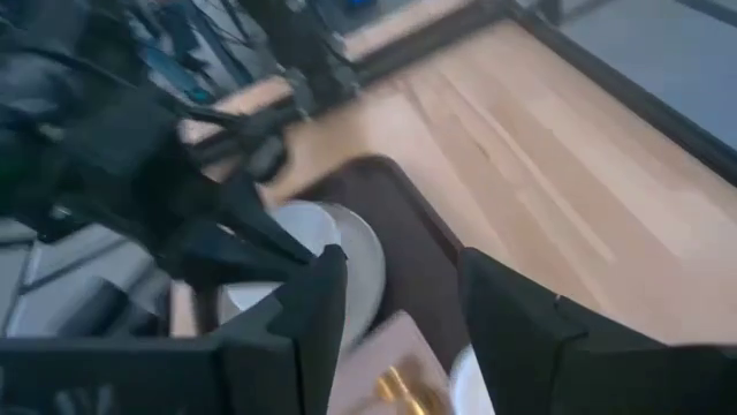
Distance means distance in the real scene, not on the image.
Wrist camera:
the point at (84, 236) to the point at (519, 248) dist ... 213.1 cm
Euclidean distance the point at (146, 128) to the point at (404, 240) ... 34.7 cm
depth at the point at (146, 128) ... 20.0 cm
farther from lens, the point at (538, 190) or the point at (84, 236) ... The point at (84, 236)
camera depth of the point at (519, 248) ... 43.9 cm
range the point at (75, 276) to the point at (538, 190) ... 201.4 cm
the point at (75, 276) observed depth ... 169.7 cm
the point at (404, 240) range from camera ... 49.2 cm
